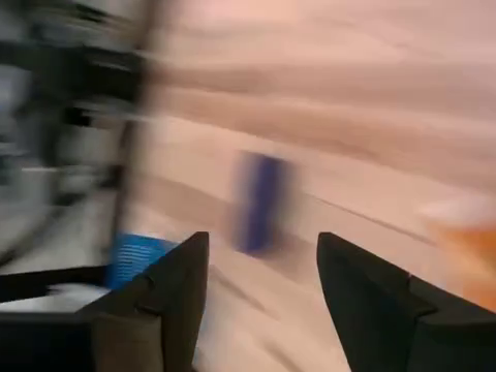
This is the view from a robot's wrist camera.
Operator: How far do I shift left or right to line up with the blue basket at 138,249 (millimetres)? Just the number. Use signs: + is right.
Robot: -146
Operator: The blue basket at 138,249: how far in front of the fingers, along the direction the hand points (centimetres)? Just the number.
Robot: 33
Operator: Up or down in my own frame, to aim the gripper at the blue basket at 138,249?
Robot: down
